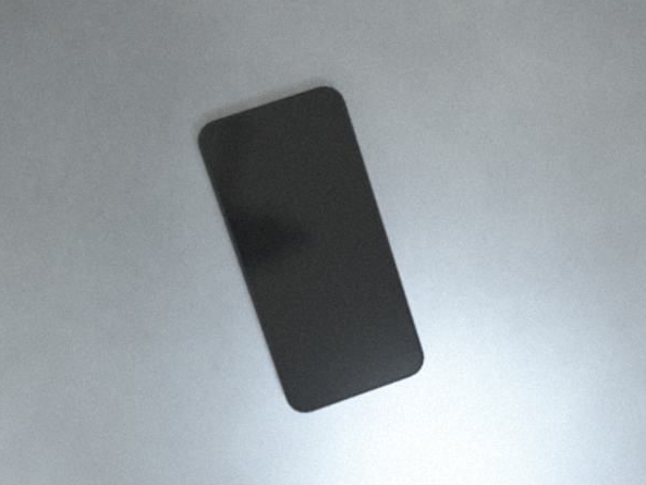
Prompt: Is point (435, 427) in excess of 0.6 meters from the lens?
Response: no

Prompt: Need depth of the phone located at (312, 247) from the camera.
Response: It's roughly 0.40 meters from the lens.

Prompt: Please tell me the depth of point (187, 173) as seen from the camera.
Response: Maybe 0.40 meters.

